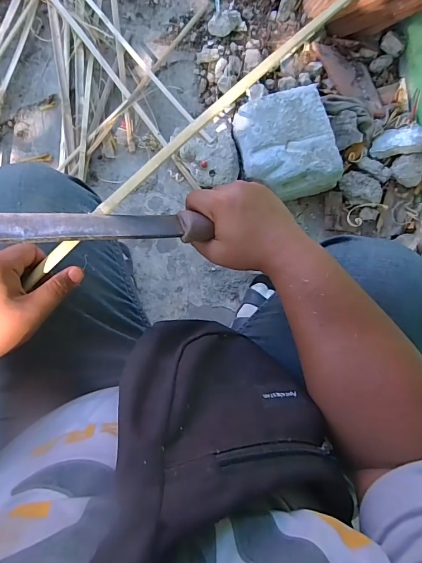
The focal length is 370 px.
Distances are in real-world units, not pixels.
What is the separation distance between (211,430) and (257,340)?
0.172 meters

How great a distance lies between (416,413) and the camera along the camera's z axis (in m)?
0.296

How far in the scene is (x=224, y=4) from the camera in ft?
2.877

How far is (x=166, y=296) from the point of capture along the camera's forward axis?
2.592ft

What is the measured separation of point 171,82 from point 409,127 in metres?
0.553

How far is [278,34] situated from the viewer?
2.819 ft

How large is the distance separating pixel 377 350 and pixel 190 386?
159mm

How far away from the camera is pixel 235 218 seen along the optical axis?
35.7 cm

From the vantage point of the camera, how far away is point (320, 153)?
75.7 cm

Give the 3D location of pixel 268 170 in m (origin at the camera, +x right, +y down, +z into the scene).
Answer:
(0.122, -0.235, 0.765)

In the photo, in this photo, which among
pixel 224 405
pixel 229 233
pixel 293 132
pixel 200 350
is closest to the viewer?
pixel 224 405

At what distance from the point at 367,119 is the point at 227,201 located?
0.636 m

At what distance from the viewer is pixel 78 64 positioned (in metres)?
0.811

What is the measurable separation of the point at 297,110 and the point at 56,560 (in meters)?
0.813

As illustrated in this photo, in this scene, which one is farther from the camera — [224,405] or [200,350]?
[200,350]

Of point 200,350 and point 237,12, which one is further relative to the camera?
point 237,12

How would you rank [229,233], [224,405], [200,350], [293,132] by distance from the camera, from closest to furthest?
[224,405] → [200,350] → [229,233] → [293,132]

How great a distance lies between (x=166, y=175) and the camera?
83.3 cm

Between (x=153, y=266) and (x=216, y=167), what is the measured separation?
0.846ft

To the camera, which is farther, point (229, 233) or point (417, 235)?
point (417, 235)

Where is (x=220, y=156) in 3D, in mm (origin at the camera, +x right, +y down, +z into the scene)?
(22, -277, 795)

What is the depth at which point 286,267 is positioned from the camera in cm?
34.9

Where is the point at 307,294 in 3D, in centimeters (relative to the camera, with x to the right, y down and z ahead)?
(8.7, 1.1, 33.8)
